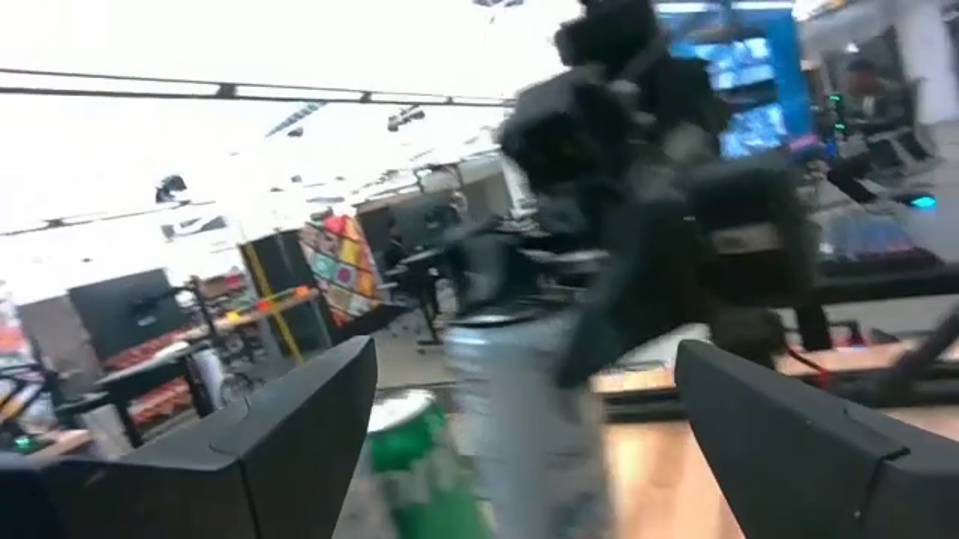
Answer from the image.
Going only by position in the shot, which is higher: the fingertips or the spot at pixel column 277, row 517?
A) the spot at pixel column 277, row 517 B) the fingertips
B) the fingertips
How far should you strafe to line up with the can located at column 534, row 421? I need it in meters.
right: 0.008 m
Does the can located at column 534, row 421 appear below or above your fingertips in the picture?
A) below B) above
A) below
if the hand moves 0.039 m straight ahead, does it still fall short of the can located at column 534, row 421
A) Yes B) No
A) Yes
